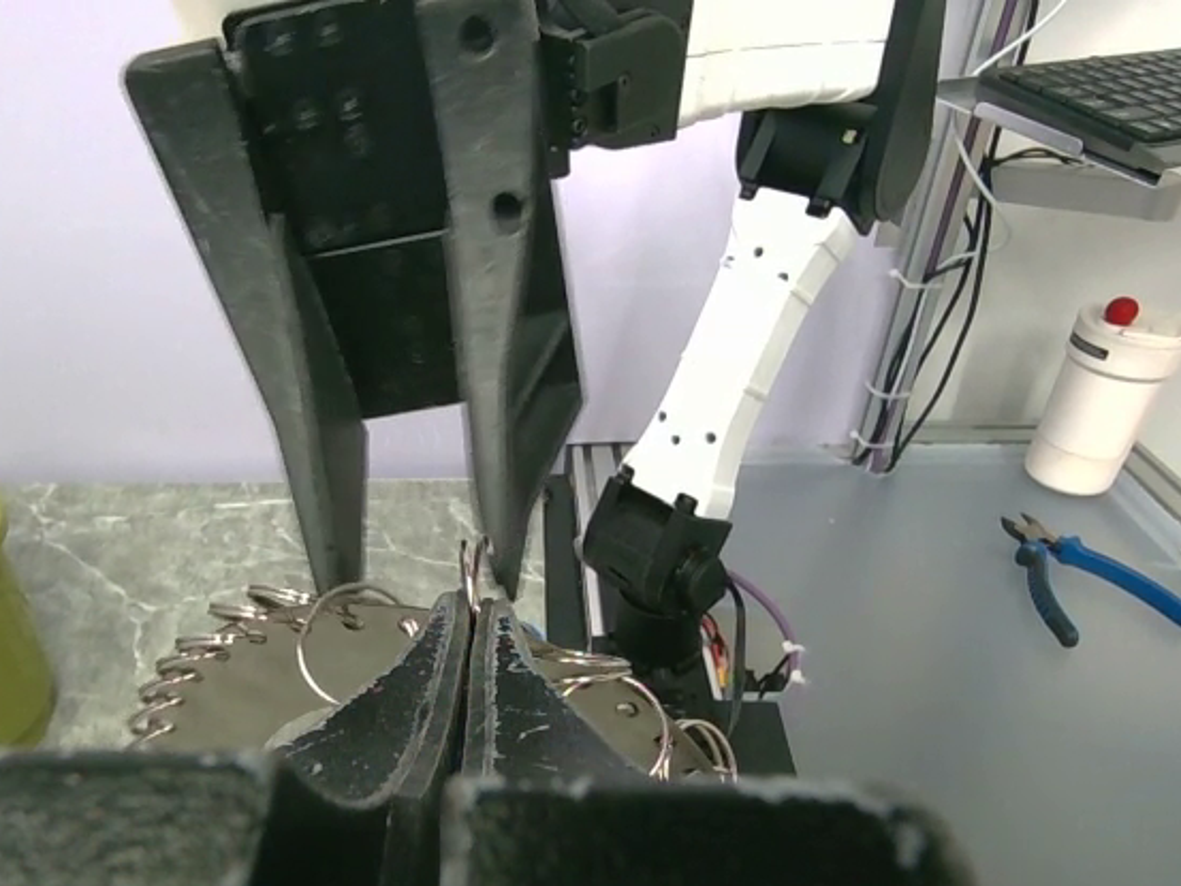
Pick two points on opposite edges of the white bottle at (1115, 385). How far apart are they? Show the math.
Real span ~ 16.9 cm
Edges: (1075, 495), (1142, 312)
Span in pixels = sqrt((1142 - 1075)**2 + (495 - 312)**2) = 195 px
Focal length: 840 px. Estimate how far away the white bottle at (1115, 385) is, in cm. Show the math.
Distance = focal length * real span / span in pixels = 840 * 16.9 / 195 = 72.8 cm
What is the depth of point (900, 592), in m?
0.672
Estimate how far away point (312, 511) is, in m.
0.171
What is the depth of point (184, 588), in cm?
69.5
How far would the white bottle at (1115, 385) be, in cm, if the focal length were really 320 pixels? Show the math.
Distance = focal length * real span / span in pixels = 320 * 16.9 / 195 = 27.7 cm
